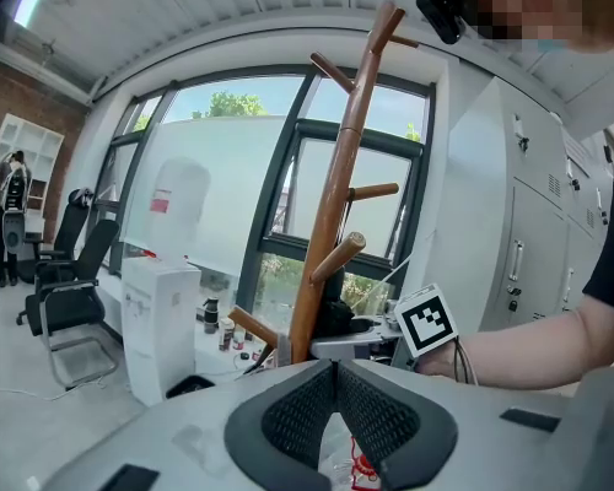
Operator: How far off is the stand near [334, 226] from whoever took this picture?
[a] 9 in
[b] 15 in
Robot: a
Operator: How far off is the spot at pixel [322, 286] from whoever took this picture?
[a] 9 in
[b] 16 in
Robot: a
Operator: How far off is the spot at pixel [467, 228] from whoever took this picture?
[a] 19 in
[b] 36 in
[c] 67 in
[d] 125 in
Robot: a
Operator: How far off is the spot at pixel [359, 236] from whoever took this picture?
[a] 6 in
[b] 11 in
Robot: a
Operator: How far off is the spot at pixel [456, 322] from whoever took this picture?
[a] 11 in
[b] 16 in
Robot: b
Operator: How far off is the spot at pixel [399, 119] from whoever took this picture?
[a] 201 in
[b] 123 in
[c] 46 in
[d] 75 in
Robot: c
